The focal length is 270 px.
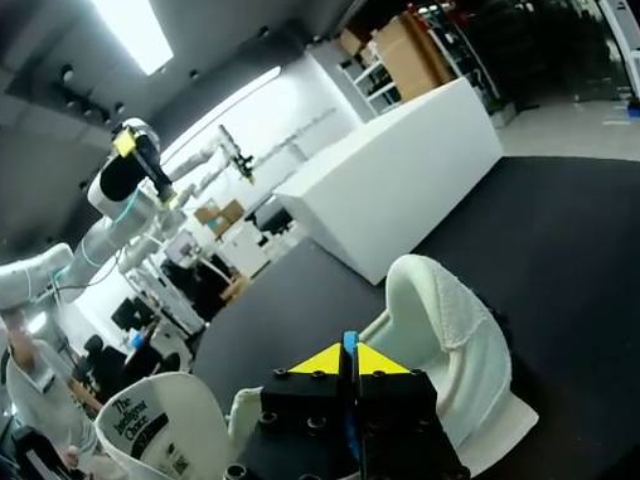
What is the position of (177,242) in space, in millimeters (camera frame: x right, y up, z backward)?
(-2450, -21, -4097)

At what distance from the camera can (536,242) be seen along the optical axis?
18.8 centimetres

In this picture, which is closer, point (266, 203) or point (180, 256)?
point (266, 203)

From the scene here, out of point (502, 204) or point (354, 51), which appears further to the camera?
point (354, 51)

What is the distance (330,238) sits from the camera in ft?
1.068

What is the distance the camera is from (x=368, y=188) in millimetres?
287

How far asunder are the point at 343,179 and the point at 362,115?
15.859 feet

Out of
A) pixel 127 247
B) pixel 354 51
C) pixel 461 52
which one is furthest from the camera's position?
pixel 354 51

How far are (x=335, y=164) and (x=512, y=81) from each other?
3767 millimetres

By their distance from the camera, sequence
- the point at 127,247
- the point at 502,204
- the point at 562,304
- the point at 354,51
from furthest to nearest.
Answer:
the point at 354,51 > the point at 127,247 > the point at 502,204 > the point at 562,304

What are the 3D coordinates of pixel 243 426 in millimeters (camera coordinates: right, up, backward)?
(-41, -91, -105)

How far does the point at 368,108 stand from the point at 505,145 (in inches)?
120.42

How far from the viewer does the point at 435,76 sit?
250.4cm

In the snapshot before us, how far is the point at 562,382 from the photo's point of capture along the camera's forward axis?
9.1cm

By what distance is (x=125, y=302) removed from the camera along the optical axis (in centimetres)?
406.8

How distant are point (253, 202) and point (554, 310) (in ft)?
14.680

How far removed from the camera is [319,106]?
4.427 metres

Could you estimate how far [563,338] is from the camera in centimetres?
11.1

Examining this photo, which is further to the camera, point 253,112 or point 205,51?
point 253,112

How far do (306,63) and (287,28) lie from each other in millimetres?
920

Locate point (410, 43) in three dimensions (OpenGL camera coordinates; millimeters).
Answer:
(957, 2310, -2354)

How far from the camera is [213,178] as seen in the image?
2259 millimetres

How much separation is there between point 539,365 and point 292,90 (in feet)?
16.681
